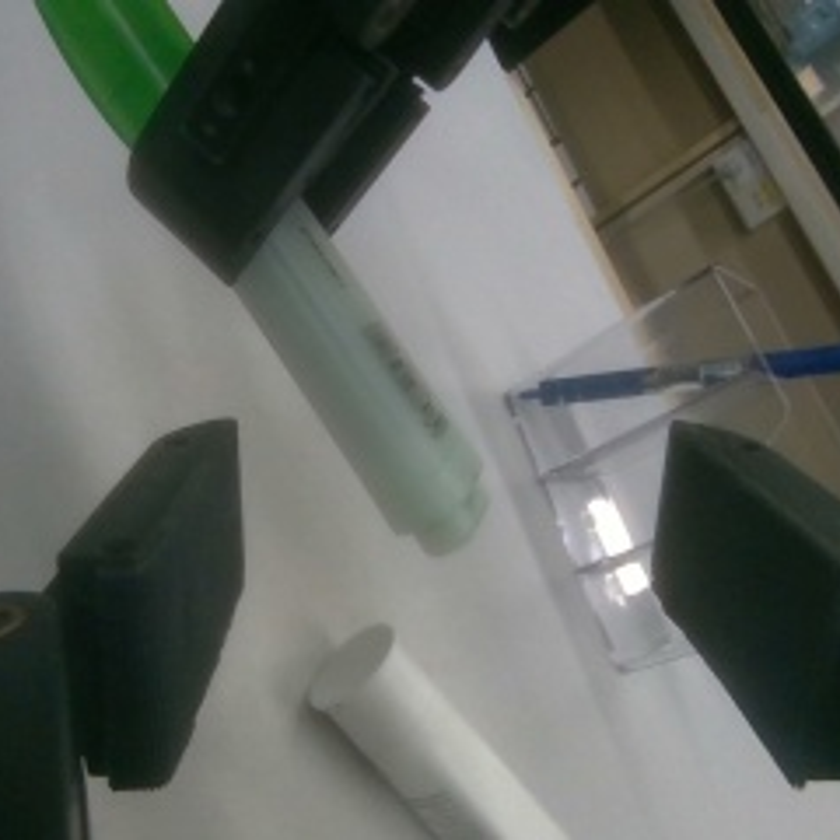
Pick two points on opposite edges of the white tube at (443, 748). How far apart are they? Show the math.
True span ≈ 2.4 cm
Opposite edges: (396, 790), (470, 726)
Span in pixels = sqrt((470 - 396)^2 + (790 - 726)^2) = 98 px
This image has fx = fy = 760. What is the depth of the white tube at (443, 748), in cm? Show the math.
Depth = focal length * true span / span in pixels = 760 * 2.4 / 98 = 18.6 cm
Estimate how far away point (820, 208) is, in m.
1.375
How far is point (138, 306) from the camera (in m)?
0.208
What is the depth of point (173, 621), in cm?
7.3
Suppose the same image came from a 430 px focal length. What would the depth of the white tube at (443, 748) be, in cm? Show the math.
Depth = focal length * true span / span in pixels = 430 * 2.4 / 98 = 10.5 cm
